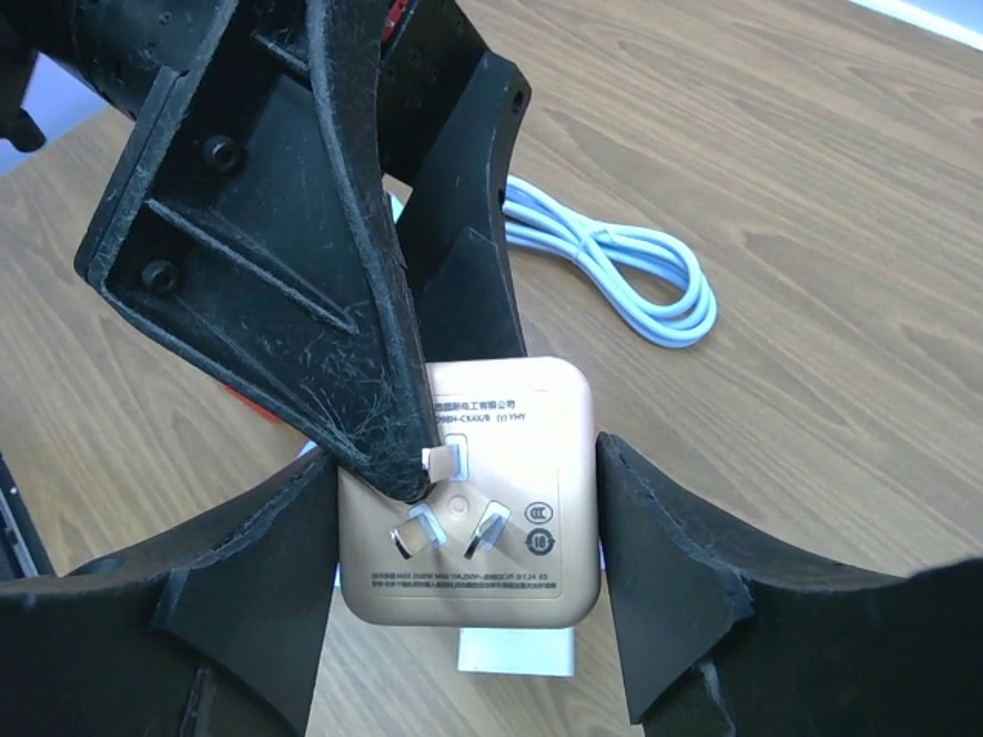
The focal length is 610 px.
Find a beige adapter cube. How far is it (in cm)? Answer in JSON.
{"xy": [516, 415], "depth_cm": 12.7}
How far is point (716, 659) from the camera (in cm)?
6.8
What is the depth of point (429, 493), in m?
0.127
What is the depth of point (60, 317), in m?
0.470
